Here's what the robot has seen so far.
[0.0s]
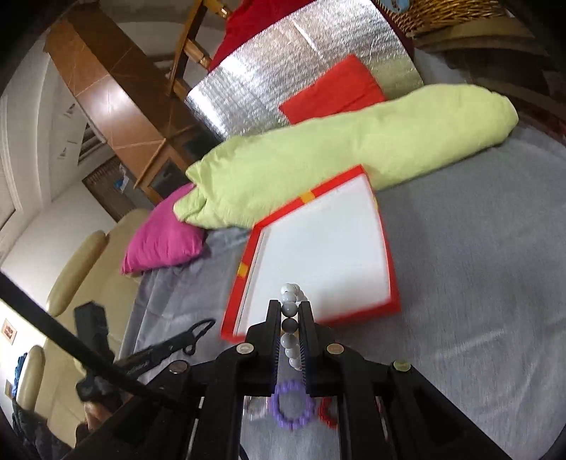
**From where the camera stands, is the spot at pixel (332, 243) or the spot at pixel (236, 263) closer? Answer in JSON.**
{"estimate": "spot at pixel (332, 243)"}

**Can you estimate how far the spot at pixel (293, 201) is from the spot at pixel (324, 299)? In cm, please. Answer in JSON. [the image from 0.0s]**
{"estimate_cm": 23.4}

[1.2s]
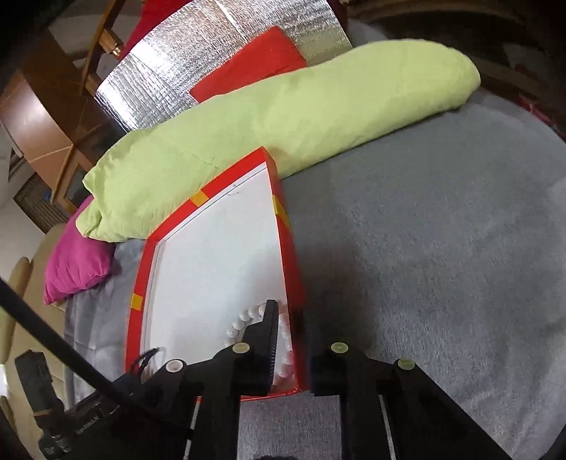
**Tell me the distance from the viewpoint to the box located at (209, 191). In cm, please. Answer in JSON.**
{"estimate_cm": 28.8}

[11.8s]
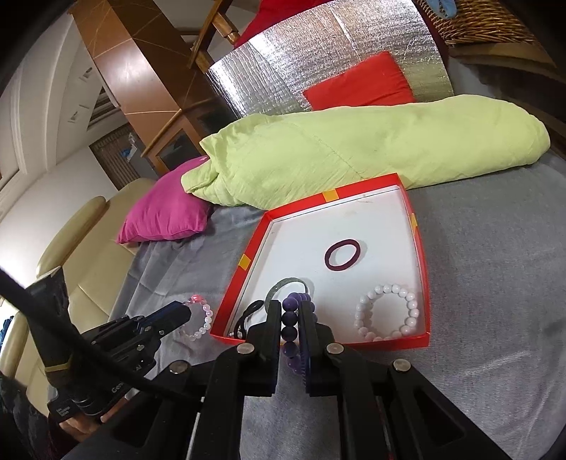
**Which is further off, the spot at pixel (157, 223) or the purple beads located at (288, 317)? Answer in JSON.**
{"estimate": "spot at pixel (157, 223)"}

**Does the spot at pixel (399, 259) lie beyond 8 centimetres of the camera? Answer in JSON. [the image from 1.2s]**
{"estimate": true}

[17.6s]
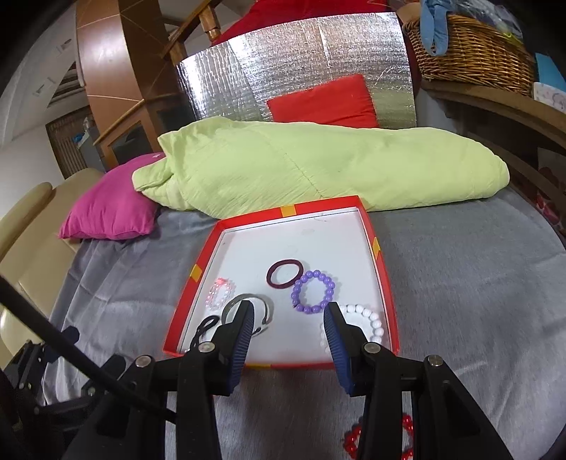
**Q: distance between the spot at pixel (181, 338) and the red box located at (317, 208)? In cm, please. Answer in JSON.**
{"estimate_cm": 30.0}

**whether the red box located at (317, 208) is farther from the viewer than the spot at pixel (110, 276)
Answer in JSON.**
{"estimate": false}

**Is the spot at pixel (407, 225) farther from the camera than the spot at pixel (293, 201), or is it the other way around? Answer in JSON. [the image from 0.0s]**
{"estimate": "spot at pixel (293, 201)"}

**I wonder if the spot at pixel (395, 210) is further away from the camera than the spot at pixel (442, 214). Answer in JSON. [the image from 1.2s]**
{"estimate": true}

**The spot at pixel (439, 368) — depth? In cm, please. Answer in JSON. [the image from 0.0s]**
{"estimate_cm": 13.0}

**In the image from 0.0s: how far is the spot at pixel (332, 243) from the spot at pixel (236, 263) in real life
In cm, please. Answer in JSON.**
{"estimate_cm": 26.5}

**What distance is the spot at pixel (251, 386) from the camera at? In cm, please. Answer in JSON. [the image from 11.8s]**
{"estimate_cm": 6.7}

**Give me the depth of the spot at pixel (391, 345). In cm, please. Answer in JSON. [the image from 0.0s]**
{"estimate_cm": 17.5}

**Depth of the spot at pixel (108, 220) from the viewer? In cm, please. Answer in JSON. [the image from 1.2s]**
{"estimate_cm": 32.1}

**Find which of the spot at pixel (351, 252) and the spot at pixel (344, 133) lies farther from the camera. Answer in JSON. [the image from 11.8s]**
{"estimate": "spot at pixel (344, 133)"}

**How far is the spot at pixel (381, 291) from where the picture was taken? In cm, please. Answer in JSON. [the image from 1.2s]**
{"estimate_cm": 14.0}

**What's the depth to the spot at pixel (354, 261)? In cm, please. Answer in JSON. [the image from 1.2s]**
{"estimate_cm": 16.3}

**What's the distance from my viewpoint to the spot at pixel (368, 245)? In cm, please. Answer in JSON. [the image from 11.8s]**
{"estimate_cm": 26.9}

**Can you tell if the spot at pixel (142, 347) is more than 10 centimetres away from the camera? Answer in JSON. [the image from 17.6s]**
{"estimate": true}

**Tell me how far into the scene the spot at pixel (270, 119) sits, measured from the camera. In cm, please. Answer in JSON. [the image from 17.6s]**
{"estimate_cm": 82.9}

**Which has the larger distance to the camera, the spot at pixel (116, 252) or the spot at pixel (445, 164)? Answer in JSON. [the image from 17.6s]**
{"estimate": "spot at pixel (116, 252)"}

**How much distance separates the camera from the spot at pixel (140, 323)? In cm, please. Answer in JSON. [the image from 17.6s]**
{"estimate_cm": 29.6}

